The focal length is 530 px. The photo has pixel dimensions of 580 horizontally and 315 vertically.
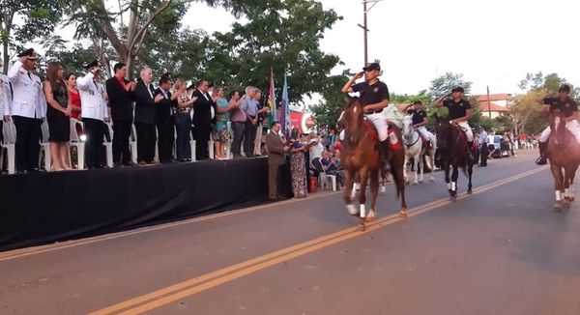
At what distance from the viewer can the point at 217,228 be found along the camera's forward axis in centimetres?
949

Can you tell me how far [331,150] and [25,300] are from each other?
1401 cm

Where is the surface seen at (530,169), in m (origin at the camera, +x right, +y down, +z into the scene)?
(9.97, 0.50, 21.92)

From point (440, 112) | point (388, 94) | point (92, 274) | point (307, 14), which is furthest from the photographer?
point (440, 112)

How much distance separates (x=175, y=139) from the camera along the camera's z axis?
12.3 m

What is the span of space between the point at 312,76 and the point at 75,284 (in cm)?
2306

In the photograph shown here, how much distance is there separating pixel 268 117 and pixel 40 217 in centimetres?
1021

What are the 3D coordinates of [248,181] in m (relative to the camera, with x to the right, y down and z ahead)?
(-1.02, 0.59, 13.12)

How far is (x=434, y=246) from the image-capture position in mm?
7289

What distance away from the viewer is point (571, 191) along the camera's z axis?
11.6 metres

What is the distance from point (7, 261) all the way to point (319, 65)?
22.1 meters

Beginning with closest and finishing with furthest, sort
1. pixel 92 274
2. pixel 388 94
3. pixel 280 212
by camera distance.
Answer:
pixel 92 274
pixel 388 94
pixel 280 212

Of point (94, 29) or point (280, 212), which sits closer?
point (280, 212)

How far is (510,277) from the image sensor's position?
572cm

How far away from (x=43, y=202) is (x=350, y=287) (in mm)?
5518

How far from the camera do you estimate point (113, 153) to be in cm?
1066

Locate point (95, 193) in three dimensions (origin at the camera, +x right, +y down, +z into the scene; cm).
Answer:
(-342, 64, 927)

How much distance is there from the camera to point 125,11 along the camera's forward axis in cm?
1942

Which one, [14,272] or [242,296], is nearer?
[242,296]

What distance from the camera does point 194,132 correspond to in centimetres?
1286

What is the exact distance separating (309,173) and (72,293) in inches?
433

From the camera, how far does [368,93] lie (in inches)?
367

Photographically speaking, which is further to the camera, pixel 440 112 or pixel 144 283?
pixel 440 112
